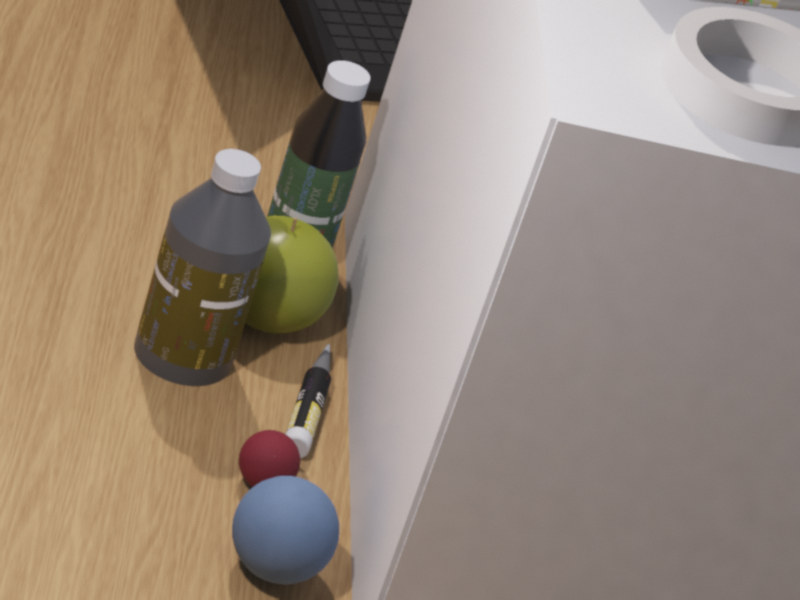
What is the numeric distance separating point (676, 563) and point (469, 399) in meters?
0.177

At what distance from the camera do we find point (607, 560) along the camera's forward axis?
5.644 feet

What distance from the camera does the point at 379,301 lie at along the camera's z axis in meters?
1.938

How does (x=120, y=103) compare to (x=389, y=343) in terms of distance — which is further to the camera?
(x=120, y=103)

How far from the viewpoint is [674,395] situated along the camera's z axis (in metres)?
1.648

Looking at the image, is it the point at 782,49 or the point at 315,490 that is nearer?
the point at 782,49

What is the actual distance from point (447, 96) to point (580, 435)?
0.934ft

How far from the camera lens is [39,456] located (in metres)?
1.847

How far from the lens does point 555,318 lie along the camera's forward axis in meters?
1.614

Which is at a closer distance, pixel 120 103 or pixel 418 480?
pixel 418 480

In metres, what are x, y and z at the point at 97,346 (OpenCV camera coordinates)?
(-0.203, 0.031, 1.953)

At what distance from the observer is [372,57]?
2326 mm

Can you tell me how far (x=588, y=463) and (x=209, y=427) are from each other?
1.100ft

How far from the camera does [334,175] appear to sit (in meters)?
2.024

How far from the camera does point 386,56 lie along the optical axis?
2.333 meters

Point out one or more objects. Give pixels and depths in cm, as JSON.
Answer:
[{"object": "marker", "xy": [310, 403], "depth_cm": 193.6}]

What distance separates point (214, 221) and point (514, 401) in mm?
316

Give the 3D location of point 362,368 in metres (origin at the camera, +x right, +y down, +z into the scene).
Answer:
(-0.025, 0.046, 1.951)
